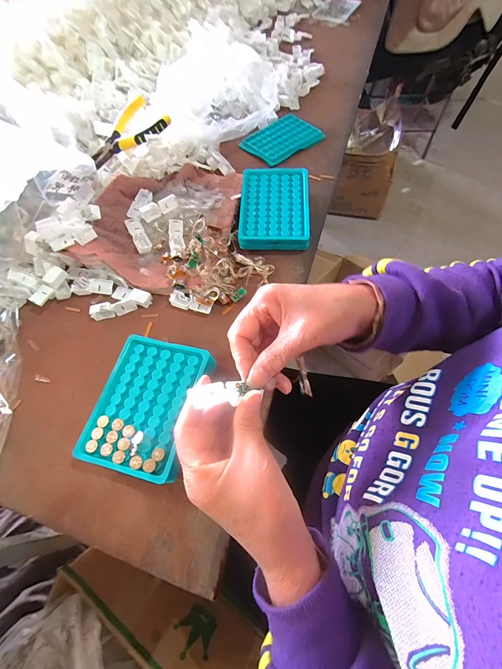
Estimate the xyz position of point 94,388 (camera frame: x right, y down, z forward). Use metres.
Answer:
(-0.185, 0.064, 0.348)

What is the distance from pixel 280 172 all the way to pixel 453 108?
7.774ft

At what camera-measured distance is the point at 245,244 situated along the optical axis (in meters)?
0.41

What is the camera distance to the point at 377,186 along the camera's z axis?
1280mm

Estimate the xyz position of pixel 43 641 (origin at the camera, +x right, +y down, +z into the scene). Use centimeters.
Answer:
(-25.9, 38.3, 37.0)

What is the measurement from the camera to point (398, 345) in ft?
0.94

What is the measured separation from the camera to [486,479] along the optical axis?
0.18m

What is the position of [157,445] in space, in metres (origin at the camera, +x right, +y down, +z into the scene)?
(-0.088, 0.105, 0.279)

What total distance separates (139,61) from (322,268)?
780 mm

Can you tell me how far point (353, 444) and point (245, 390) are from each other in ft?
0.58

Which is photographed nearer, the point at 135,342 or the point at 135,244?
the point at 135,342

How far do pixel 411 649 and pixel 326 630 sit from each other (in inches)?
1.84

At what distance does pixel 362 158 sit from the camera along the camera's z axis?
1.16 meters

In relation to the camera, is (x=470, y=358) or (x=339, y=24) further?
(x=339, y=24)

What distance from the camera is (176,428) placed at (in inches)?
8.34

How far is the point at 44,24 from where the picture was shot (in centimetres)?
60.7

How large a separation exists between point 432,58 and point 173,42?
4.173 feet

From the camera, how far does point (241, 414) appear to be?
21.4 centimetres

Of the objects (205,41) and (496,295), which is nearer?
(496,295)

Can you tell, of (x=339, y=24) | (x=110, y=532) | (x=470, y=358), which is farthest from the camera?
(x=339, y=24)

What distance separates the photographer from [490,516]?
0.17m

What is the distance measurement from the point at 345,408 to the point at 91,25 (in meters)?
0.94

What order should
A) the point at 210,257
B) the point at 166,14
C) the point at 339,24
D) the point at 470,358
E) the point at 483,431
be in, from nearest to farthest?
the point at 483,431 → the point at 470,358 → the point at 210,257 → the point at 166,14 → the point at 339,24
